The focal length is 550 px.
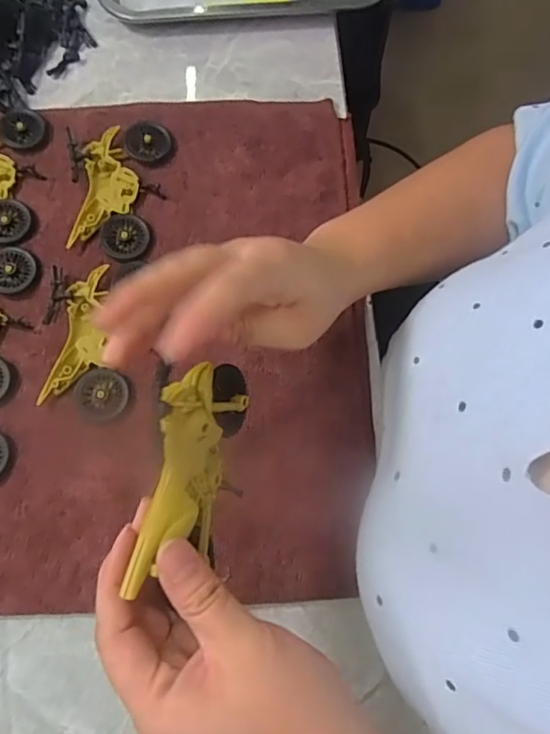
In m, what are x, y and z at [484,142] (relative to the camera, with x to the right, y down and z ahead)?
(0.151, -0.161, 0.384)

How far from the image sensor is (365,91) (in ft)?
3.505

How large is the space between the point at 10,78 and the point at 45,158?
0.291ft

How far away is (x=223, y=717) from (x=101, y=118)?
43.8cm

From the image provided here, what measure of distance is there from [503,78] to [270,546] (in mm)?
1823

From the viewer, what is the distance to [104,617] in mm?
220

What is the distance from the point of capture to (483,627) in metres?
0.223

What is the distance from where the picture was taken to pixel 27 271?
413mm

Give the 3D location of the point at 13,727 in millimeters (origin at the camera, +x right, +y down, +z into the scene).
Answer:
(-158, 219, 339)

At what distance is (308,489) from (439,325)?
144 millimetres

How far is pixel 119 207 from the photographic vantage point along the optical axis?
0.426m

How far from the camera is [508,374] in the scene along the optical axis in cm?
24.7

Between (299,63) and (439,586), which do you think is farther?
(299,63)

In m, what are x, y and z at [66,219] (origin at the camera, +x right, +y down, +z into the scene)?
(-0.161, -0.117, 0.433)

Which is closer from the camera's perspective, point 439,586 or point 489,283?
point 439,586

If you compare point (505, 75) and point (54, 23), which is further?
point (505, 75)

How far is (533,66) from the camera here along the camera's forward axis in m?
1.684

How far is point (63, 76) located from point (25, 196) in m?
0.125

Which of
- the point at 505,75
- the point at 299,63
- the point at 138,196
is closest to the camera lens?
the point at 138,196

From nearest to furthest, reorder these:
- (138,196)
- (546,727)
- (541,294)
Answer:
(546,727), (541,294), (138,196)

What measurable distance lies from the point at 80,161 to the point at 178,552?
0.332m

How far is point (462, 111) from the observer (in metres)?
1.709

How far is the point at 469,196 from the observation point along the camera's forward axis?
34.8 centimetres
